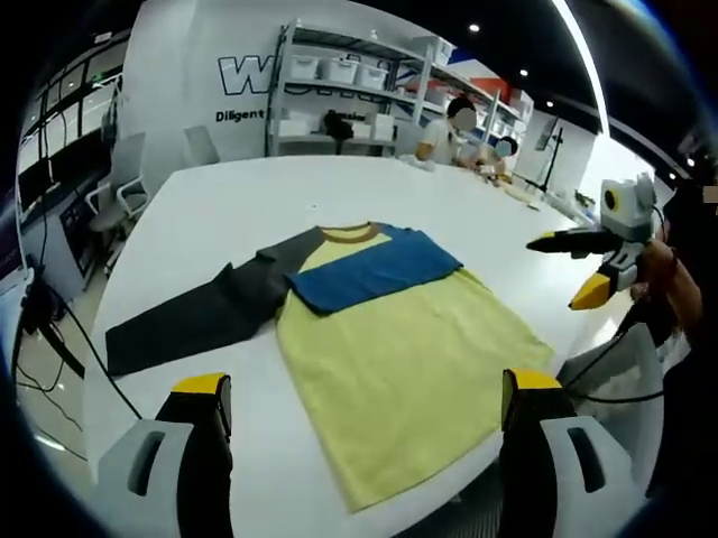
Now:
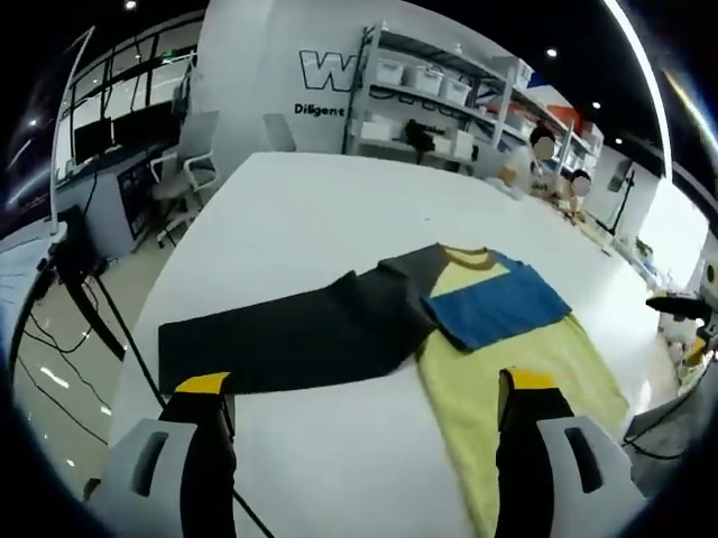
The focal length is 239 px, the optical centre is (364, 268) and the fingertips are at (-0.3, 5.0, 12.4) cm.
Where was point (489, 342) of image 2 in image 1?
[351, 304]
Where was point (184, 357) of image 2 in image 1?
[124, 350]
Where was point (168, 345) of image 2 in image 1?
[113, 346]
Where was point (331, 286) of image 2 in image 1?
[215, 278]
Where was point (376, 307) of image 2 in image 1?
[247, 288]
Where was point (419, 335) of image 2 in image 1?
[271, 304]
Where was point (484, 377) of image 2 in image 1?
[343, 336]
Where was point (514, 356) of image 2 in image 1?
[384, 316]
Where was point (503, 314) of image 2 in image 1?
[373, 278]
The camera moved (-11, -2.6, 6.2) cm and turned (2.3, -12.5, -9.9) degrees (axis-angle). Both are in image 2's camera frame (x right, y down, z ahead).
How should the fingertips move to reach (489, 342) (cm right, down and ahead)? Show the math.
Match in image 1: (351, 304)
Lens distortion: too large to triangulate
Estimated depth: about 25.1 cm
Right of the camera: about 15.2 cm
Down from the camera: about 9.0 cm
Offset = (right, down, depth) - fingertips = (15.2, 9.0, 25.1) - (-0.3, 5.0, 12.4) = (15.5, 4.0, 12.7) cm
Between the fingers? no
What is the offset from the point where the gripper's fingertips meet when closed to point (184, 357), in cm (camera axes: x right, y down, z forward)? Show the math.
Match in image 1: (124, 350)
Lens distortion: too large to triangulate
Estimated depth: about 16.9 cm
Right of the camera: about -17.3 cm
Down from the camera: about 8.6 cm
Offset = (right, down, depth) - fingertips = (-17.3, 8.6, 16.9) - (-0.3, 5.0, 12.4) = (-17.0, 3.6, 4.5) cm
Between the fingers? no
